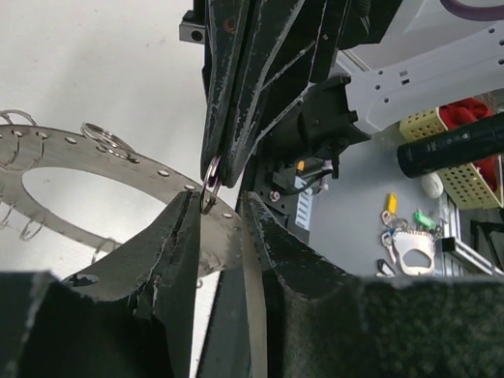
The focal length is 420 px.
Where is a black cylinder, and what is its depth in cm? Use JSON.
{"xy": [460, 140], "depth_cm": 73.8}
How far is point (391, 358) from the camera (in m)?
0.030
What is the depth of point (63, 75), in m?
0.433
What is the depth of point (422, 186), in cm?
84.9
